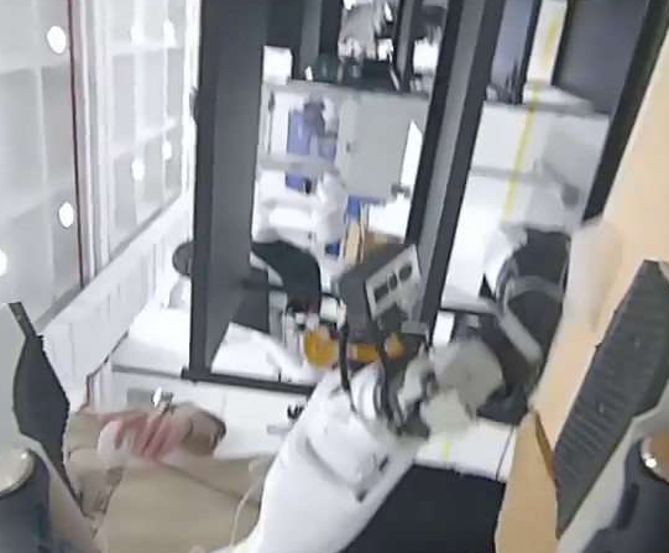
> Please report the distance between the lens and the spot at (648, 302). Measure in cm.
9.2 cm
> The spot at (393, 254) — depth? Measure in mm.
467 mm
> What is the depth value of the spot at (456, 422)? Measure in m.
0.412 m
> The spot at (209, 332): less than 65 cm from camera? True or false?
false
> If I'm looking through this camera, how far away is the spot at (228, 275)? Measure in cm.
91.7 cm
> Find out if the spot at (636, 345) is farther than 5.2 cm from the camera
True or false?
true
